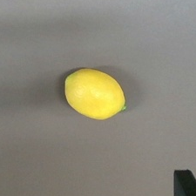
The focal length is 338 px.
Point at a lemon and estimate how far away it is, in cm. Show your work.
Position in the image: (93, 93)
Endpoints: (64, 94), (124, 94)
Span in pixels = 124 − 64 = 60 px
Real span ≈ 7.8 cm
Distance = focal length × real span ÷ span in pixels = 338 × 7.8 ÷ 60 = 43.9 cm
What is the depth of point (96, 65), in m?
0.48
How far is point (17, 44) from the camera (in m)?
0.48
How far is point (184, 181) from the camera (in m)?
0.14
